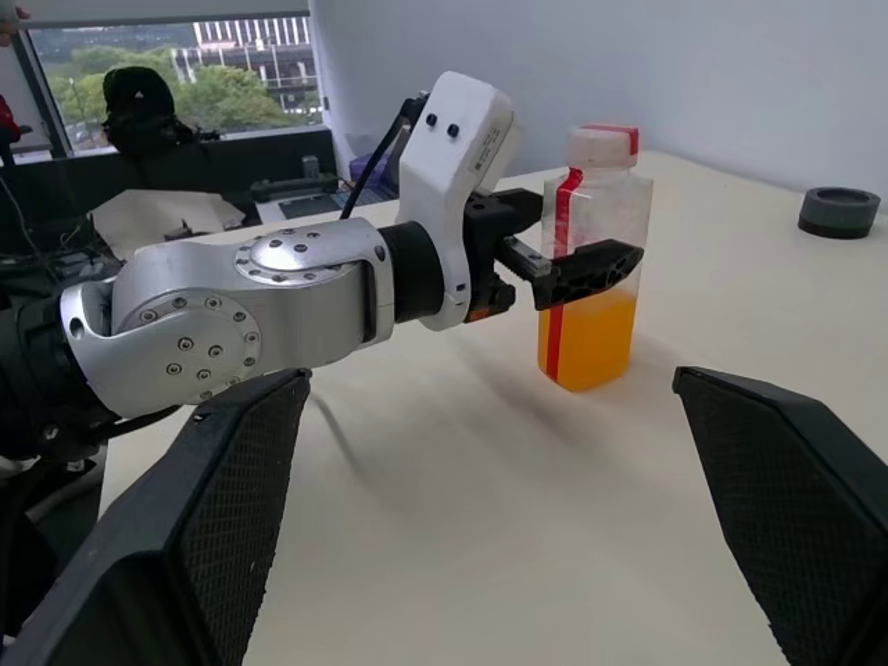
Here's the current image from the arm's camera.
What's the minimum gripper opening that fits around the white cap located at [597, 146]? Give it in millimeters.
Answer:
I'd estimate 24 millimeters.
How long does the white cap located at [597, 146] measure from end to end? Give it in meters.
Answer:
around 0.036 meters
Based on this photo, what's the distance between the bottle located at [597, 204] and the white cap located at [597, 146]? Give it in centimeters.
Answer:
That's roughly 3.1 centimeters.
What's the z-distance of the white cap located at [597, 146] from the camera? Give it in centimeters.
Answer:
About 29.1 centimeters from the camera.
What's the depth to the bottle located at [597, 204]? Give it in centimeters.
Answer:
It's about 29.6 centimeters away.
